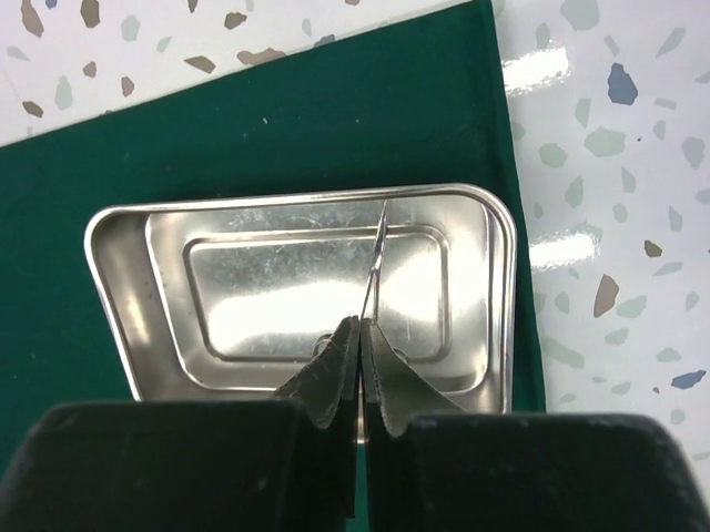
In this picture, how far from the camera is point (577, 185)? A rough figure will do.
roughly 0.24 metres
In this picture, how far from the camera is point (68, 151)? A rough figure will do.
roughly 0.28 metres
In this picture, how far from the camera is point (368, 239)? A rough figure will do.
roughly 0.27 metres
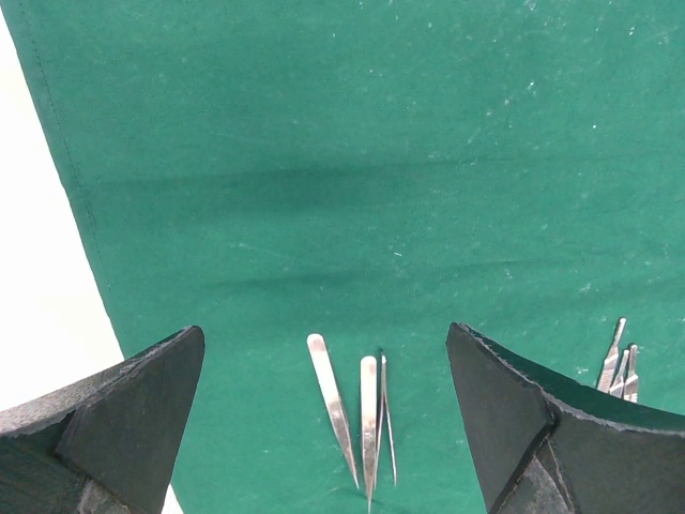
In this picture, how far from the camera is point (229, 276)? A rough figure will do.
roughly 0.23 metres
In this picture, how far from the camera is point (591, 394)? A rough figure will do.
roughly 0.08 metres
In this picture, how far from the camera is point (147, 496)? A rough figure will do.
roughly 0.10 metres
